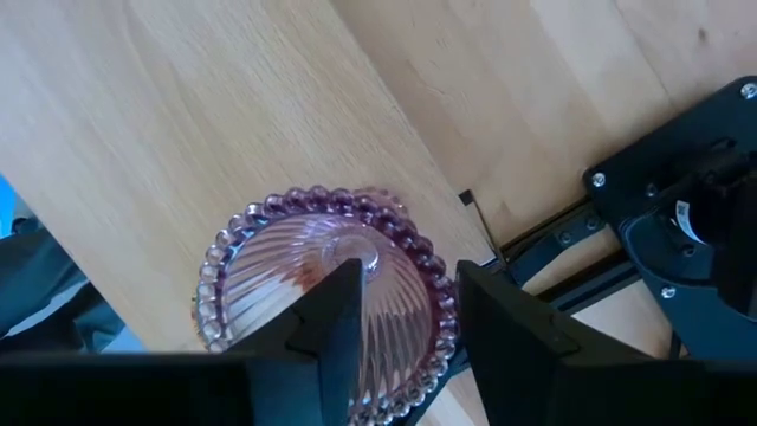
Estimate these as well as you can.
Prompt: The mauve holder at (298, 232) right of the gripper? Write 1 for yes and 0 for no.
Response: 0

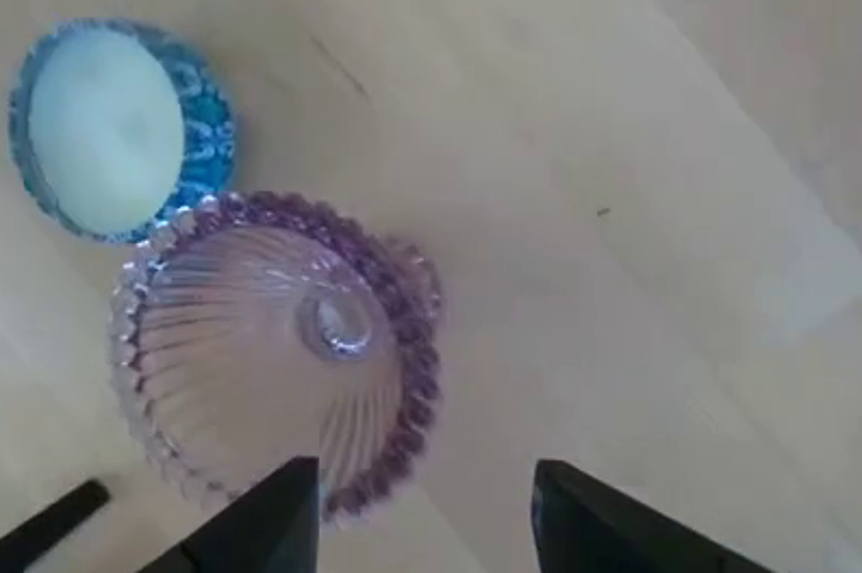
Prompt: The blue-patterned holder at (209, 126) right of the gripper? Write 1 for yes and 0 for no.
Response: 0

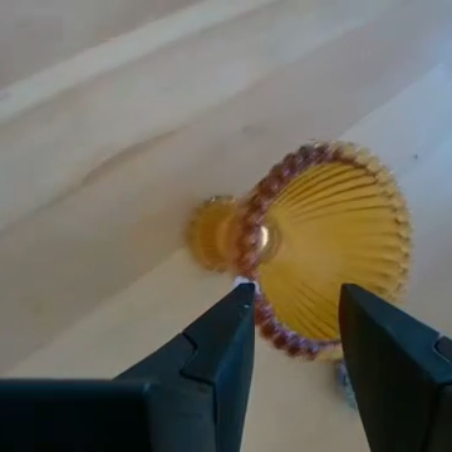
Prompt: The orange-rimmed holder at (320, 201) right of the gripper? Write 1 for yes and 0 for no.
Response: 1

